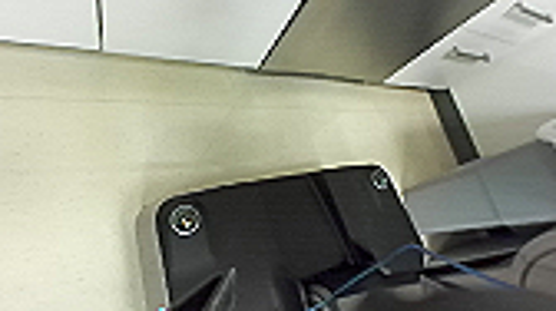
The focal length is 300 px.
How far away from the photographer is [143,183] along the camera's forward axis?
83.4 centimetres

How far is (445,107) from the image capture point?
5.261ft

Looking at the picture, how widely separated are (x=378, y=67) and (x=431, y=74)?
33.8 cm

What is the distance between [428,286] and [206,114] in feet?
2.688

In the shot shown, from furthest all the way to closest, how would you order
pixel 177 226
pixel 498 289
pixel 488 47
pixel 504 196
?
pixel 488 47 > pixel 504 196 > pixel 177 226 > pixel 498 289

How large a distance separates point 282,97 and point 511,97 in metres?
1.047

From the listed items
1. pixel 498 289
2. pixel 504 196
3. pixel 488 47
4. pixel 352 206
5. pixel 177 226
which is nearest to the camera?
pixel 498 289

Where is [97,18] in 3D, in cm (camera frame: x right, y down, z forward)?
(-42.7, -32.6, 71.3)

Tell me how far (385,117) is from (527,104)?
589mm

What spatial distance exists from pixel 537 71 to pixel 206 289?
165.7 cm

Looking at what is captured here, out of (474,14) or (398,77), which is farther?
(398,77)

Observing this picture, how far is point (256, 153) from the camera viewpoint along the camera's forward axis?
3.371ft

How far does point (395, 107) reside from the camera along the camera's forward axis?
1.497 meters

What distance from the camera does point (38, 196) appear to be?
0.727 meters

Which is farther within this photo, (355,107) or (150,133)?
(355,107)

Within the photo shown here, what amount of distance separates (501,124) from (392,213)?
0.989 meters

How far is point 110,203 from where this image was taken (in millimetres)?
783

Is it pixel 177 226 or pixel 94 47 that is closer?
pixel 177 226

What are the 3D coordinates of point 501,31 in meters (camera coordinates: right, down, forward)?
(0.850, -0.472, 1.142)

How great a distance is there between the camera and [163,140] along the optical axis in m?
0.900

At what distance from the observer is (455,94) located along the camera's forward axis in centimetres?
156.9

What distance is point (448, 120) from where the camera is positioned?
1.594 metres

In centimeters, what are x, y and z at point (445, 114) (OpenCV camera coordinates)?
(89.4, -22.1, 160.5)
